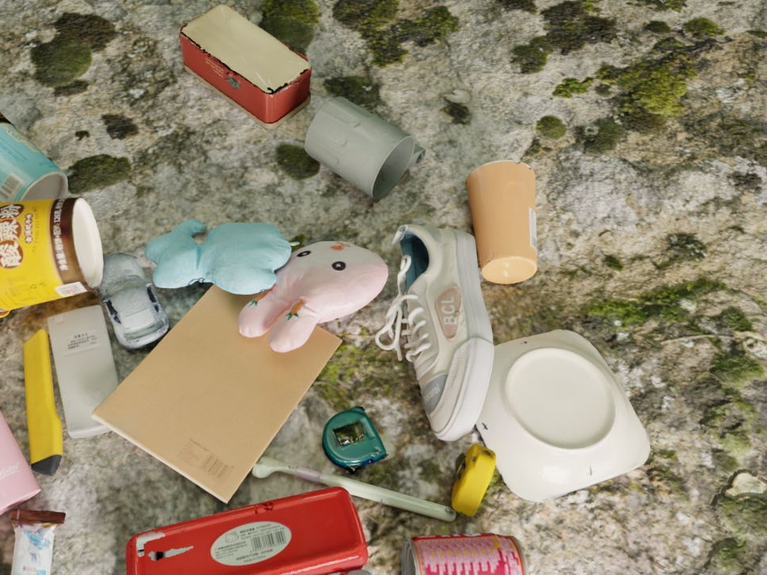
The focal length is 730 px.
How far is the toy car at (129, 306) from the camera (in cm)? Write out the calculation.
Edge pixels: (112, 254), (150, 345)
Real size ≈ 10.2 cm
Size in the image = √((150 − 112)² + (345 − 254)²) = 99 px
Depth = focal length × real size / size in the image = 730 × 10.2 / 99 = 75.2 cm
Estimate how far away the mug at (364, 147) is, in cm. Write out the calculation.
Edge pixels: (314, 114), (403, 174)
Real size ≈ 12.7 cm
Size in the image = √((403 − 314)² + (174 − 114)²) = 107 px
Depth = focal length × real size / size in the image = 730 × 12.7 / 107 = 86.6 cm
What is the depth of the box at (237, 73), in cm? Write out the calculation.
Edge pixels: (188, 22), (303, 106)
Real size ≈ 18.0 cm
Size in the image = √((303 − 188)² + (106 − 22)²) = 142 px
Depth = focal length × real size / size in the image = 730 × 18.0 / 142 = 92.5 cm
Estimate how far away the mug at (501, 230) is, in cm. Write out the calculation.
Edge pixels: (499, 161), (507, 284)
Real size ≈ 13.8 cm
Size in the image = √((507 − 499)² + (284 − 161)²) = 123 px
Depth = focal length × real size / size in the image = 730 × 13.8 / 123 = 81.9 cm
